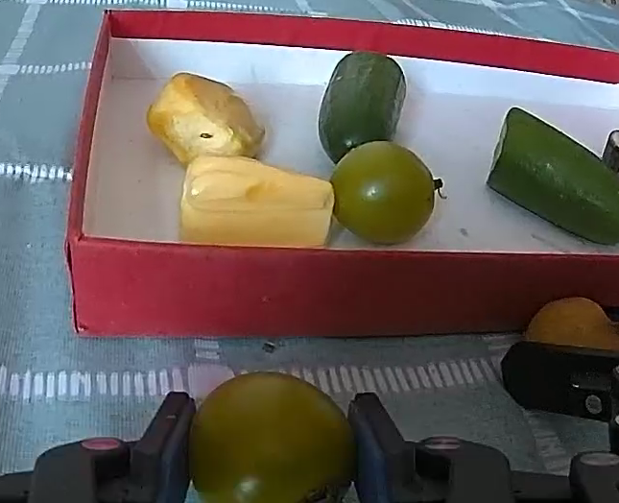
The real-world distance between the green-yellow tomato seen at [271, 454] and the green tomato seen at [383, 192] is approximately 121 mm.
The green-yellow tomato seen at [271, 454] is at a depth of 128 mm.
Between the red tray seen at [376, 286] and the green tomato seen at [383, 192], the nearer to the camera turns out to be the red tray.
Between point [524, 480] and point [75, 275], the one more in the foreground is point [524, 480].
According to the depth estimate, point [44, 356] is 184 mm from the camera.
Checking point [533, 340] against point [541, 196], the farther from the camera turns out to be point [541, 196].
